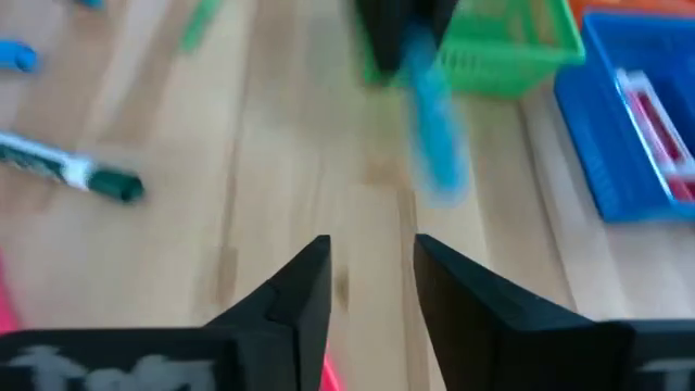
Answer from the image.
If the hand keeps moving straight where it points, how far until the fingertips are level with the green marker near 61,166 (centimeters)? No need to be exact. 9
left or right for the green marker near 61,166 left
